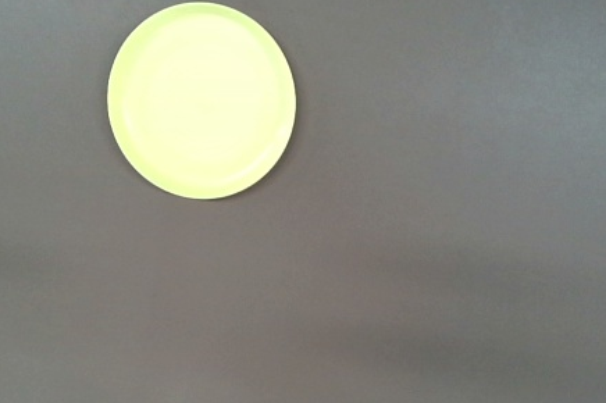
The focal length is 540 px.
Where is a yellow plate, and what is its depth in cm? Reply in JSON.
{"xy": [202, 100], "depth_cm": 54.1}
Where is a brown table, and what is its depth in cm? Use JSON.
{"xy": [492, 289], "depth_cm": 59.6}
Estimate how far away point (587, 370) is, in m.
0.624
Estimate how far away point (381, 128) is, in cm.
54.5
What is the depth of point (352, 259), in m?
0.590
